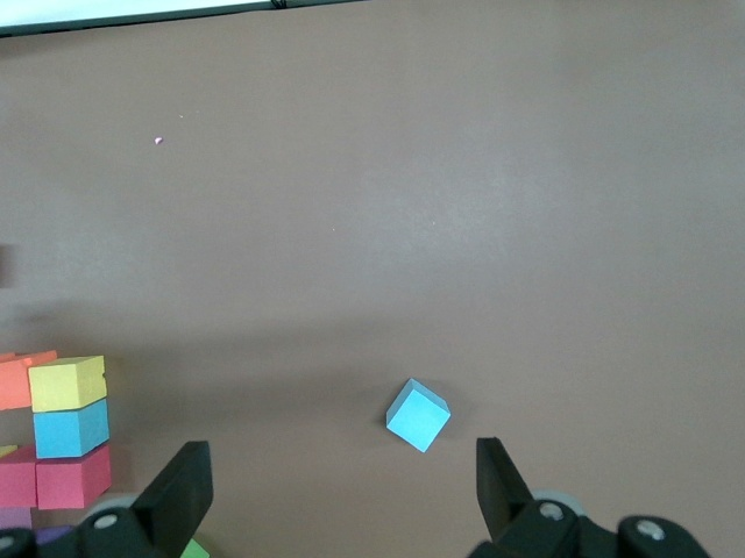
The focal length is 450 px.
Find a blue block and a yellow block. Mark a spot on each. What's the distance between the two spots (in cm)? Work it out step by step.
Blue block: at (417, 415), depth ≈ 56.6 cm
Yellow block: at (65, 384), depth ≈ 57.1 cm
Gap in the image plane ≈ 45.0 cm
Depth gap = 57.1 - 56.6 = 0.5 cm
Distance = √(gap in the image plane² + depth gap²) = √(45.0² + 0.5²) = 45.0 cm
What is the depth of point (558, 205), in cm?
60.9
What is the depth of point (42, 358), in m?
0.60
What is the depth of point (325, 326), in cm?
62.3
